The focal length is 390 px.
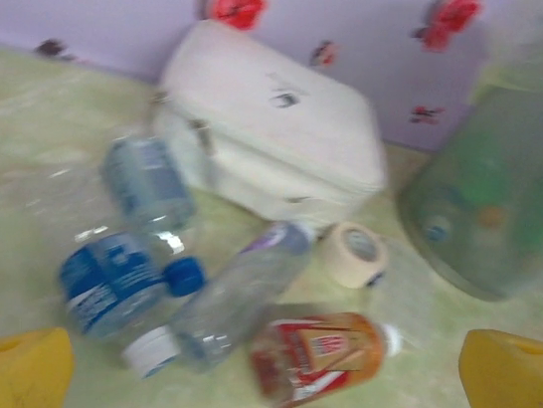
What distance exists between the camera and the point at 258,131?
370mm

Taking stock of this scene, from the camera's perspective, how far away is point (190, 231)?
0.318m

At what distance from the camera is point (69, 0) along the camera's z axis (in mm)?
442

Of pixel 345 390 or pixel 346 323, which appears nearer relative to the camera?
pixel 346 323

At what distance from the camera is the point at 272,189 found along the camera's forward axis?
0.390 m

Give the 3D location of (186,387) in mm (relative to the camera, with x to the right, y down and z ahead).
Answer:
(-62, 134, 282)

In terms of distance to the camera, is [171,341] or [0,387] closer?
[0,387]

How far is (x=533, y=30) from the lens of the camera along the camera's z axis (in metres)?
0.381

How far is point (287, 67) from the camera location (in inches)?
19.70

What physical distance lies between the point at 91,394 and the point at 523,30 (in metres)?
0.486

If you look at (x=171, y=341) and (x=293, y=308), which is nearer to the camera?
(x=171, y=341)

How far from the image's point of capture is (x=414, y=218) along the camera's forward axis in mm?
538

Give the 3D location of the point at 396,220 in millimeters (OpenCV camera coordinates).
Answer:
(176, 23, 557)

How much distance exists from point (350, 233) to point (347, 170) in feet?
0.249

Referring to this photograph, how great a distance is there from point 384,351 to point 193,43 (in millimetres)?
368

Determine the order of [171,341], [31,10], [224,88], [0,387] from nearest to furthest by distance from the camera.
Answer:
[0,387] < [171,341] < [224,88] < [31,10]

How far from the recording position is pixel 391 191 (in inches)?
23.80

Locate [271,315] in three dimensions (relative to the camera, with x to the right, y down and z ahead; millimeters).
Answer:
(0, 102, 357)

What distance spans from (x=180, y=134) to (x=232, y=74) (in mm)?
103

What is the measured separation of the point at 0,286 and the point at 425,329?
399 mm

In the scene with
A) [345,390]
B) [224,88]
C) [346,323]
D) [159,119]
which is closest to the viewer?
[346,323]

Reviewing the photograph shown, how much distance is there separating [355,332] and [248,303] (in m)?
0.091

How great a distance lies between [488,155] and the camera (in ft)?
1.472
